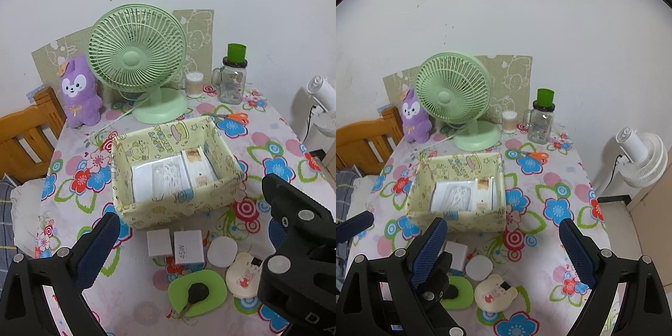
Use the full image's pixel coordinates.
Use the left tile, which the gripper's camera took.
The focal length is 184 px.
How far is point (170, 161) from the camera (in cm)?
39.0
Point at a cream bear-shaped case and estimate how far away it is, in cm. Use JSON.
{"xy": [243, 275], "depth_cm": 25.0}
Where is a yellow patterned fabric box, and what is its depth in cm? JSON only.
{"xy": [179, 206], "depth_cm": 27.0}
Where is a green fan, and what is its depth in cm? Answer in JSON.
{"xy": [139, 61], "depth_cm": 31.0}
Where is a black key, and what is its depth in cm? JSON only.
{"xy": [198, 292], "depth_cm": 23.1}
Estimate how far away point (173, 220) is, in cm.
31.3
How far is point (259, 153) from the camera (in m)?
0.419
